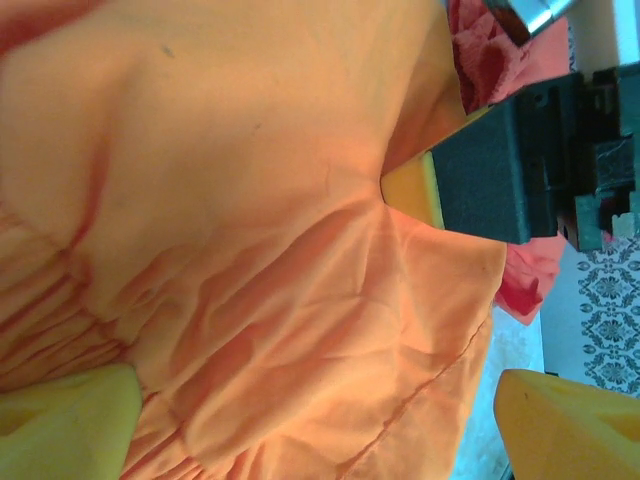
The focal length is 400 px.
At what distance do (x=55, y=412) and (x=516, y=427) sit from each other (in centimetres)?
9.2

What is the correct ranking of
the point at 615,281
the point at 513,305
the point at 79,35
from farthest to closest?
the point at 615,281, the point at 513,305, the point at 79,35

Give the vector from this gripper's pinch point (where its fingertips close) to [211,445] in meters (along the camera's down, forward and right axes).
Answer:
(0.023, 0.016, -0.029)

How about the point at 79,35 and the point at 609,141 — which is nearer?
the point at 79,35

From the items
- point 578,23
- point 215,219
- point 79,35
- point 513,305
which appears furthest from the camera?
point 513,305

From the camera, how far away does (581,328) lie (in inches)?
21.42

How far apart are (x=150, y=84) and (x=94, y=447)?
0.278 feet

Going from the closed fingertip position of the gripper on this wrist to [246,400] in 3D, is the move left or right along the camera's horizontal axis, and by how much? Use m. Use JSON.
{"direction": "left", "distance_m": 0.021}

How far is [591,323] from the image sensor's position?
0.536 metres

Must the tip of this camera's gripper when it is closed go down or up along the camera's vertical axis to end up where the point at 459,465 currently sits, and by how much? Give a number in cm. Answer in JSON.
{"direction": "down", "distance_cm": 13.8}

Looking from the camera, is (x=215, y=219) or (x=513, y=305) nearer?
(x=215, y=219)

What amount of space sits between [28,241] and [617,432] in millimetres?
120

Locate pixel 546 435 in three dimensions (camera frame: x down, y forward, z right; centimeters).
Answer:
(3.7, 7.5, 4.5)

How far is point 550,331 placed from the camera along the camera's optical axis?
57.0 cm

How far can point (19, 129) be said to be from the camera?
8.3 cm

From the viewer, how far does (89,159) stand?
9.3cm

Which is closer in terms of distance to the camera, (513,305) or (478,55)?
(478,55)

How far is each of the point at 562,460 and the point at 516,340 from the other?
0.405 m

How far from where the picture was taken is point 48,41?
85mm

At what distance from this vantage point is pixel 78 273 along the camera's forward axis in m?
0.094

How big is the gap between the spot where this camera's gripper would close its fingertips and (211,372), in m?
0.036

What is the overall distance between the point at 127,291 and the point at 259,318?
0.040m

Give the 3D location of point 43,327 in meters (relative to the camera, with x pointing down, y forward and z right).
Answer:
(0.019, 0.088, -0.061)

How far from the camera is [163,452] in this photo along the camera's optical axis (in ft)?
0.337

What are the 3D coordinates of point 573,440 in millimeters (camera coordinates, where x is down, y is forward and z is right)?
(34, 68, 45)

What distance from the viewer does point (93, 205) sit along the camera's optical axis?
0.094 metres

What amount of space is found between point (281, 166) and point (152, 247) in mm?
52
